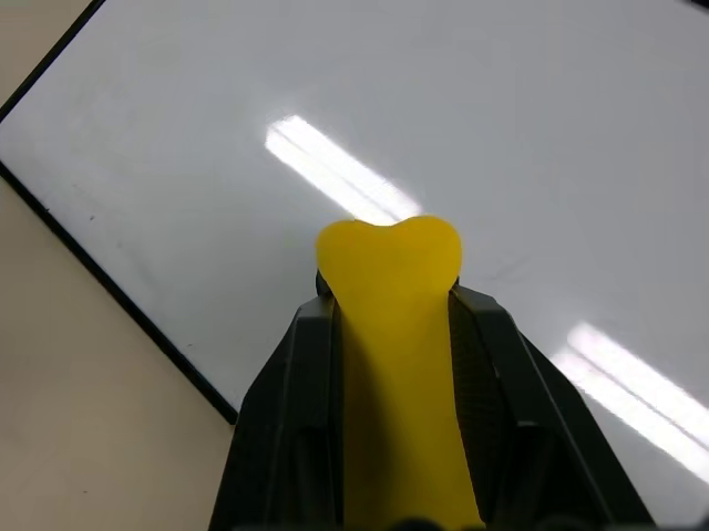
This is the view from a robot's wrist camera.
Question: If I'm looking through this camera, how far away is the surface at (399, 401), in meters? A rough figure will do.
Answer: 0.09 m

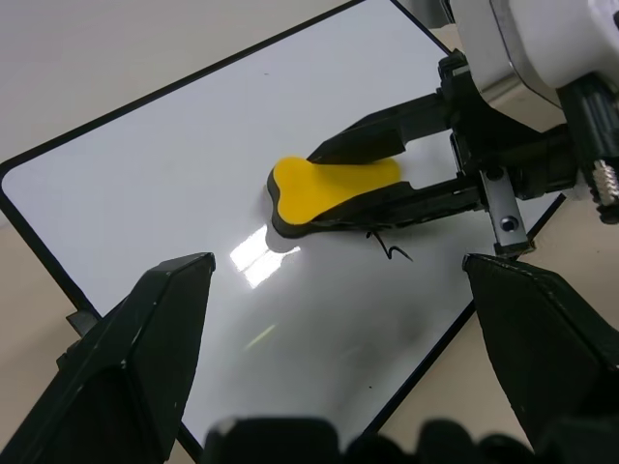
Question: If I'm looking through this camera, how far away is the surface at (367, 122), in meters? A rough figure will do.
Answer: 0.17 m

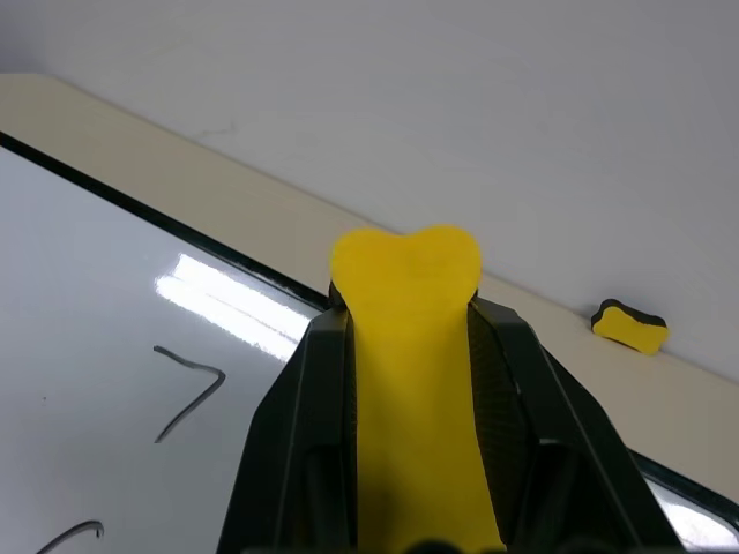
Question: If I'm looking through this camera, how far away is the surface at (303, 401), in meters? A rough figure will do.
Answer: 0.07 m

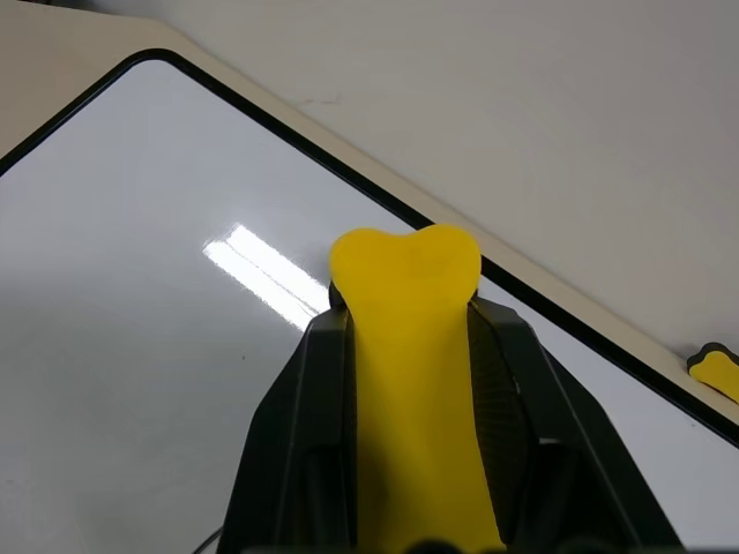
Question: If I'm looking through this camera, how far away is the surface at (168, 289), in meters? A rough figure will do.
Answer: 0.12 m

